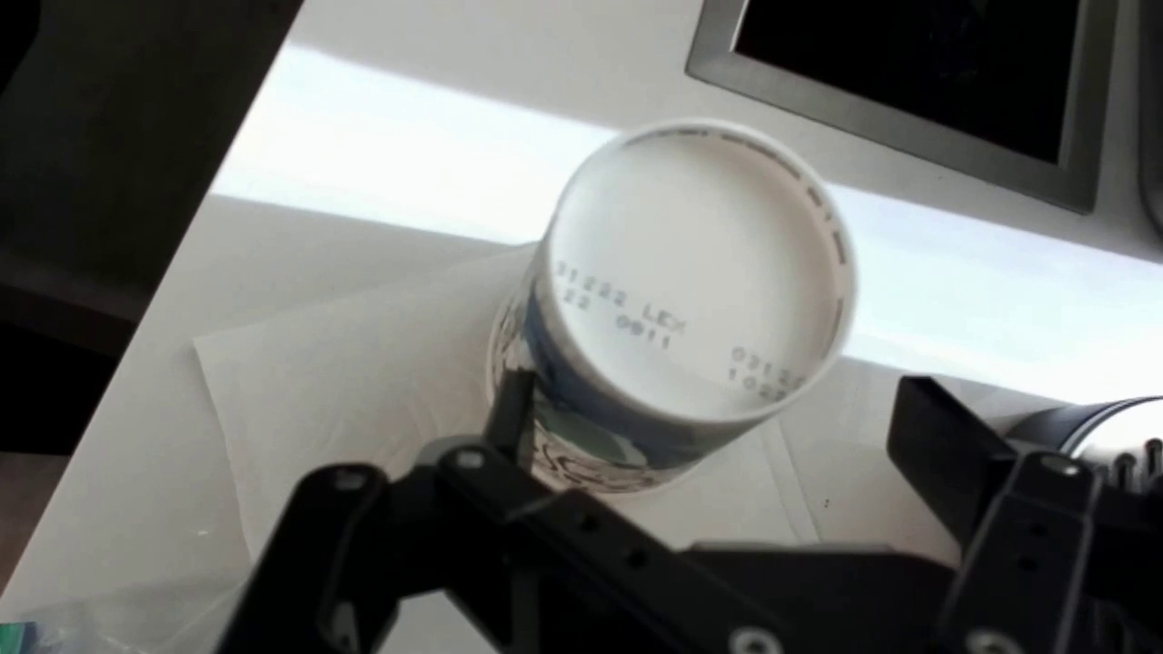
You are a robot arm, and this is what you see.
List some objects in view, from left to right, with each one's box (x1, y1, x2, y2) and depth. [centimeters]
white napkin: [195, 248, 816, 556]; 23.5 cm
white paper cup: [488, 119, 856, 493]; 12.5 cm

